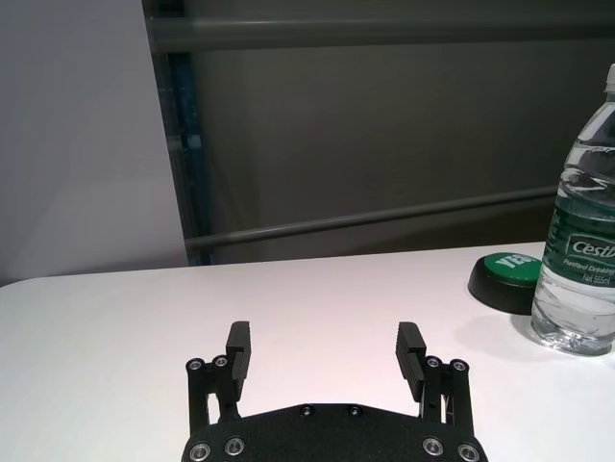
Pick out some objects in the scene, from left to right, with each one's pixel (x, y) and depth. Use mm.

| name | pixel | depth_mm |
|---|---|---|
| green and black button | [504, 282] | 365 |
| clear plastic water bottle | [574, 303] | 298 |

